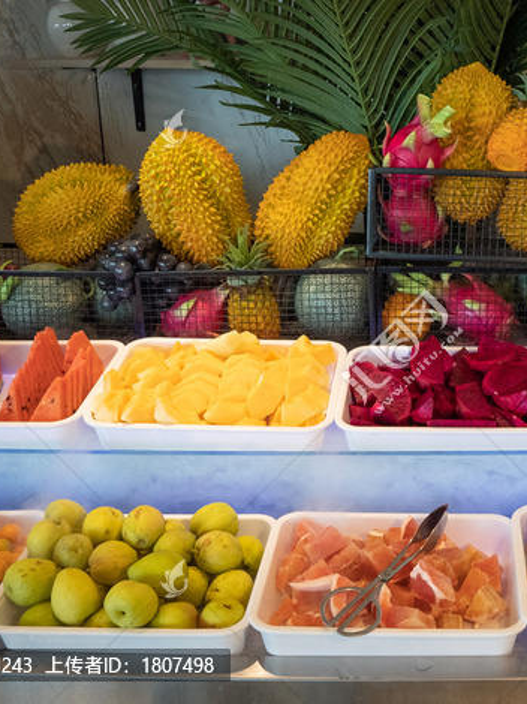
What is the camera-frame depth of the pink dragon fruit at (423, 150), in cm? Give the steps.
Opposite edges: (419, 94), (419, 192)
True size across the line of sight ≈ 26.0 cm
Size in pixels = 192 - 94 = 98 px
Focal length ≈ 910 px
Distance from the camera = focal length * true size / size in pixels = 910 * 26.0 / 98 = 241.4 cm
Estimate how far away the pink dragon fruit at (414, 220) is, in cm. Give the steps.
Opposite edges: (385, 220), (445, 220)
True size across the line of sight ≈ 16.0 cm
Size in pixels = 445 - 385 = 60 px
Distance from the camera = focal length * true size / size in pixels = 910 * 16.0 / 60 = 242.7 cm
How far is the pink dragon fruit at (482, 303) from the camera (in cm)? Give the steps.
Opposite edges: (447, 287), (509, 337)
True size across the line of sight ≈ 21.3 cm
Size in pixels = sqrt((509 - 447)^2 + (337 - 287)^2) = 80 px
Distance from the camera = focal length * true size / size in pixels = 910 * 21.3 / 80 = 242.3 cm
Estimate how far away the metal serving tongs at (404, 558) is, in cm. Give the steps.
Opposite edges: (320, 619), (446, 519)
True size across the line of sight ≈ 29.8 cm
Size in pixels = sqrt((446 - 320)^2 + (619 - 519)^2) = 161 px
Distance from the camera = focal length * true size / size in pixels = 910 * 29.8 / 161 = 168.4 cm
